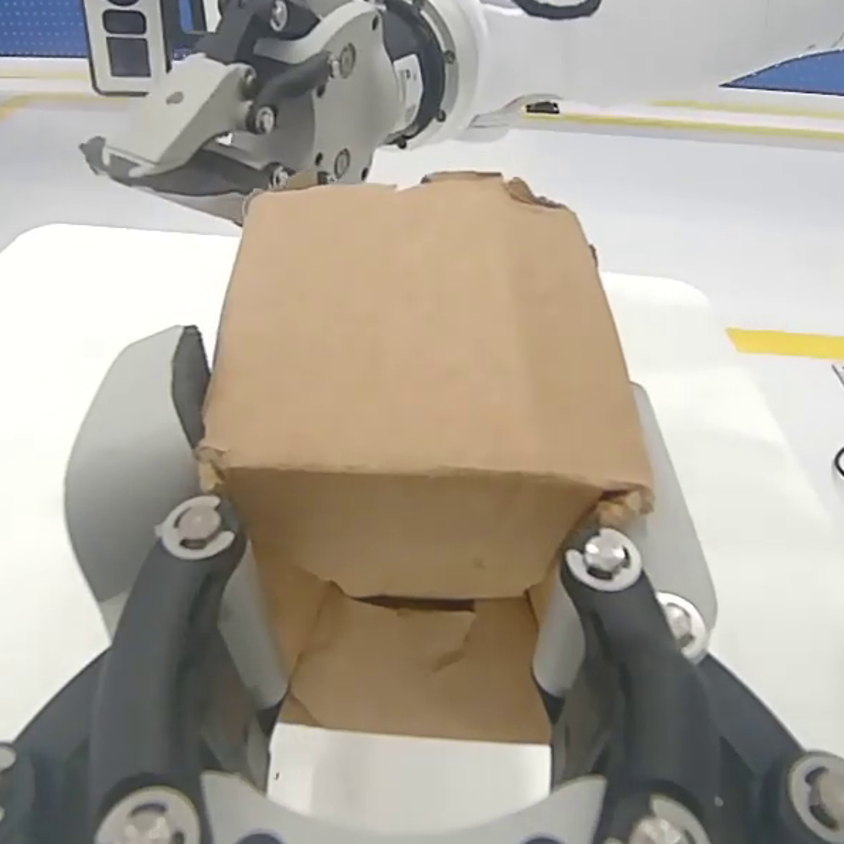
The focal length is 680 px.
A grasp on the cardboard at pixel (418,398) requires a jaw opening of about 6.5 centimeters.
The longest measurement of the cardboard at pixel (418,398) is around 10.1 centimeters.
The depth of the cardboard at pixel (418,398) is 10.1 centimeters.
